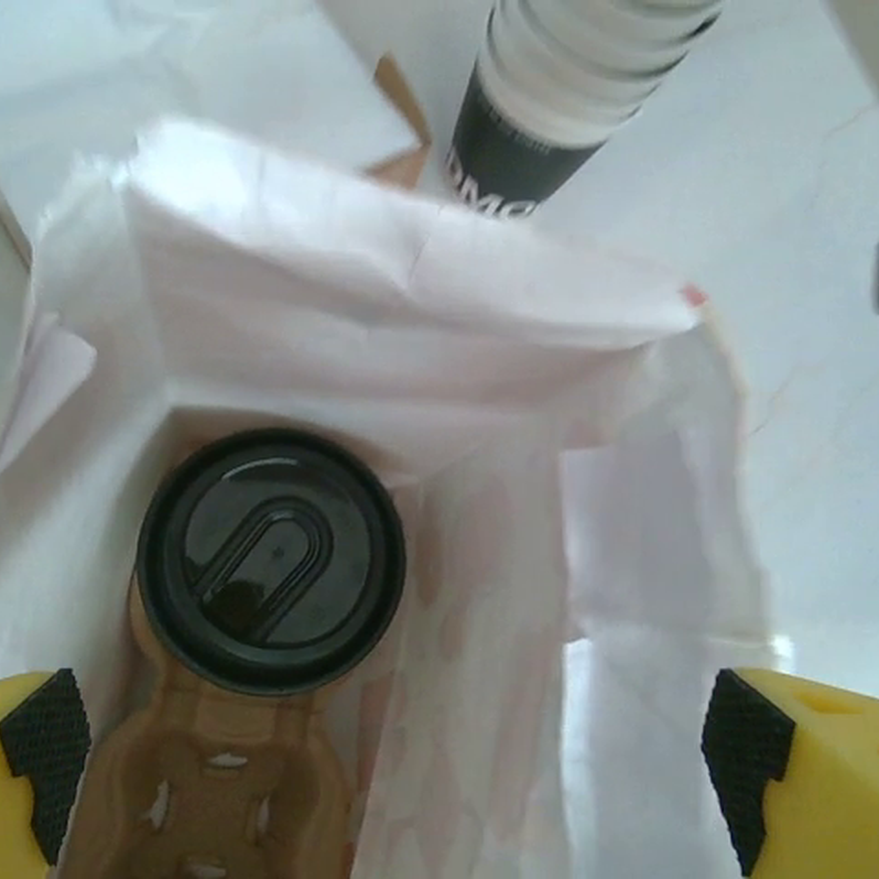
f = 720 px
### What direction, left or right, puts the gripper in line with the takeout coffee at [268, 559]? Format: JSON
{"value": "left"}

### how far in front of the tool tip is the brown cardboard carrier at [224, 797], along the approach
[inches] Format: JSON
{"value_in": 5.9}

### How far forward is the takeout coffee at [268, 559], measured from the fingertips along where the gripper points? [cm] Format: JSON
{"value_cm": 12.1}

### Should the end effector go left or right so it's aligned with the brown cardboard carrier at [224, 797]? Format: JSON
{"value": "left"}

